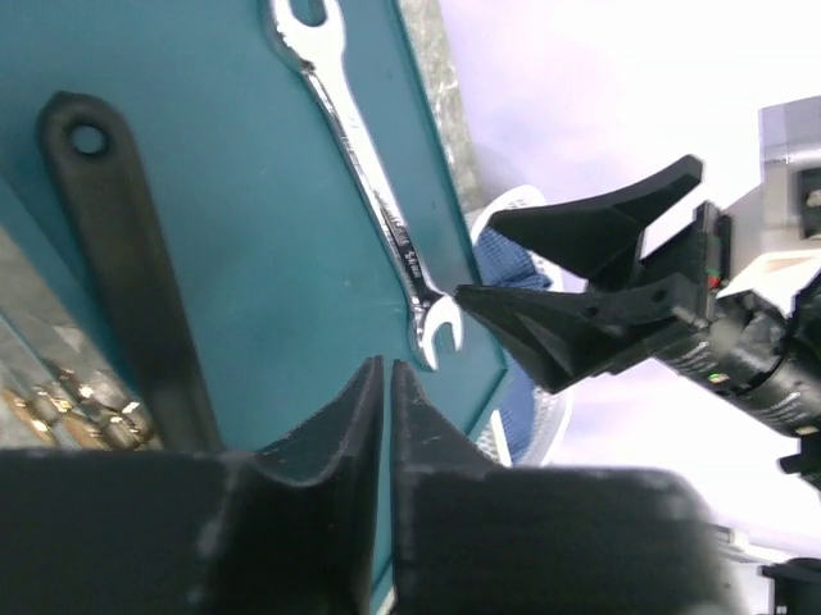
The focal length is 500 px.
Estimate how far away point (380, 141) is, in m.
0.273
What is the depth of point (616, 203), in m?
0.287
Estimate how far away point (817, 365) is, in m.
0.255
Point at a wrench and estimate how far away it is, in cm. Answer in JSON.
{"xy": [312, 50], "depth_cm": 22.6}
